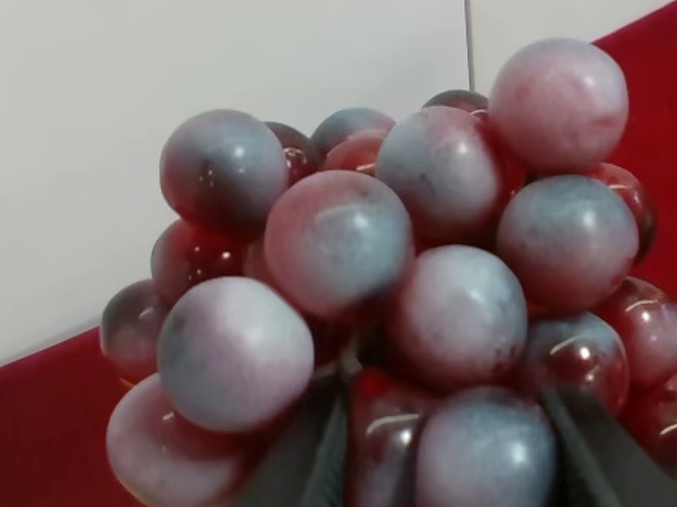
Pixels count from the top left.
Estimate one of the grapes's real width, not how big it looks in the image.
1.6 centimetres
